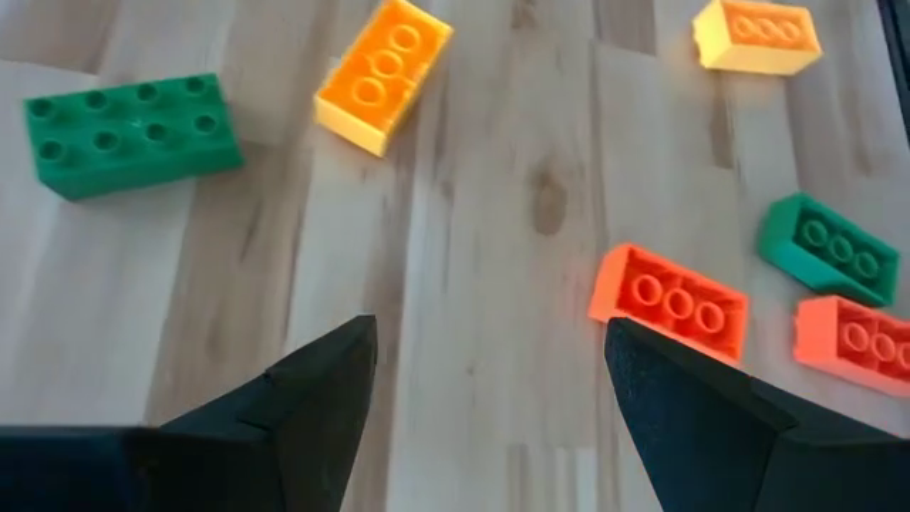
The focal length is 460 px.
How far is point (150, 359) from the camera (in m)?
0.17
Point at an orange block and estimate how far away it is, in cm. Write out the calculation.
Location: (649, 290)
Endpoints: (598, 276), (745, 326)
Size in pixels = sqrt((745 - 598)^2 + (326 - 276)^2) = 155 px
True size: about 6.8 cm
Depth = focal length * true size / size in pixels = 460 * 6.8 / 155 = 20.2 cm
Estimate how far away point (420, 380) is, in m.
0.19
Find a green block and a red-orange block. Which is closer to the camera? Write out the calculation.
Green block: at (134, 135), depth: about 16.4 cm
Red-orange block: at (850, 339), depth: about 21.9 cm
Comparison: 16.4 < 21.9
Answer: green block
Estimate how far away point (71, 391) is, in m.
0.16
